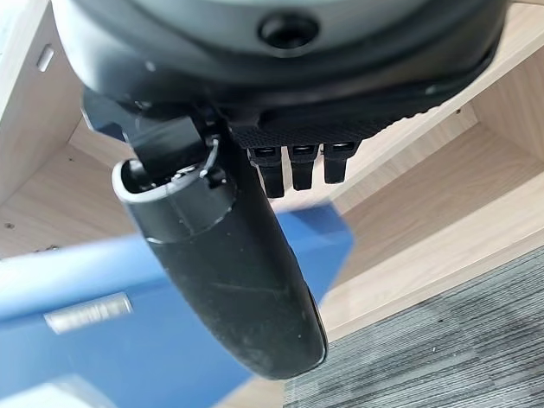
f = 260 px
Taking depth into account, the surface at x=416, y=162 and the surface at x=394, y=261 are 0.23 metres apart.
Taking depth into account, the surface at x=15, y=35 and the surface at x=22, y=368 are 0.28 metres apart.
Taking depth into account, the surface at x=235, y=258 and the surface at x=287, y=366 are 0.05 metres apart.
